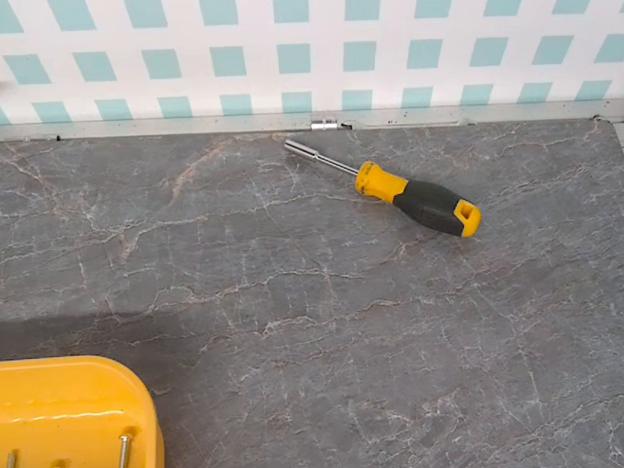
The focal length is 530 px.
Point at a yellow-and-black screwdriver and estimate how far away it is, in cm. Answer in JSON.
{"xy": [430, 203], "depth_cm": 43.7}
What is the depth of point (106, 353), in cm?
40.7
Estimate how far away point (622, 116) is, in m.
0.551
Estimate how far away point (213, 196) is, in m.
0.472
